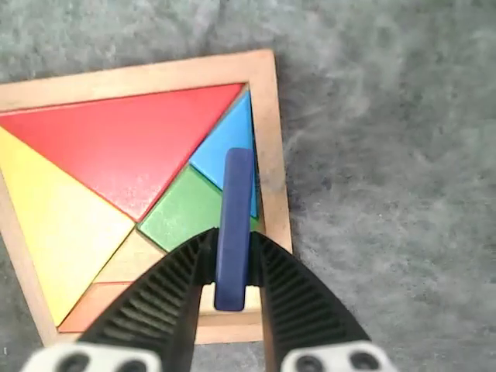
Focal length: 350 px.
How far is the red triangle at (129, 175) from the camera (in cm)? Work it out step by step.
Physical size ≈ 4.9 cm
Edge pixels: (120, 98), (135, 220)
Size in pixels = √((135 − 120)² + (220 − 98)²) = 123 px
Depth = focal length × physical size ÷ size in pixels = 350 × 4.9 ÷ 123 = 13.9 cm
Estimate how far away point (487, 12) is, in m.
0.122
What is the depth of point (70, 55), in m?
0.137
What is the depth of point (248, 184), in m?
0.117
